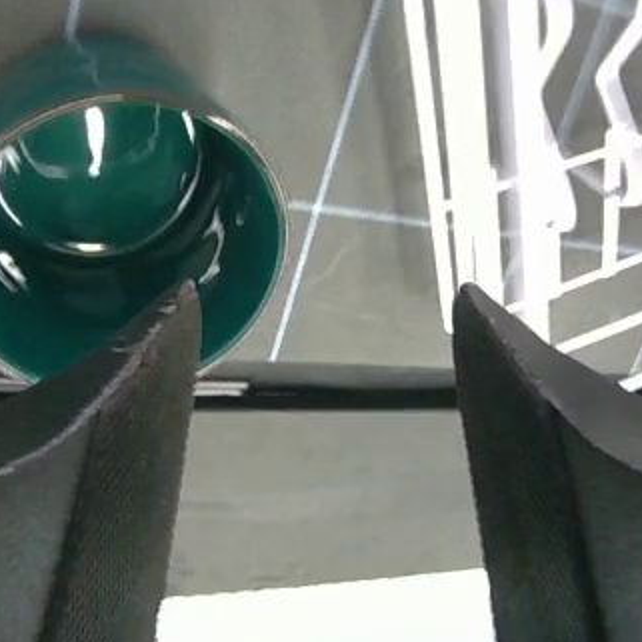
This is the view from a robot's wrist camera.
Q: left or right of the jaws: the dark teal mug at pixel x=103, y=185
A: Left
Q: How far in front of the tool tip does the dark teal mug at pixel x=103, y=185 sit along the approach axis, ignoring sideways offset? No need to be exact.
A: Around 10 centimetres
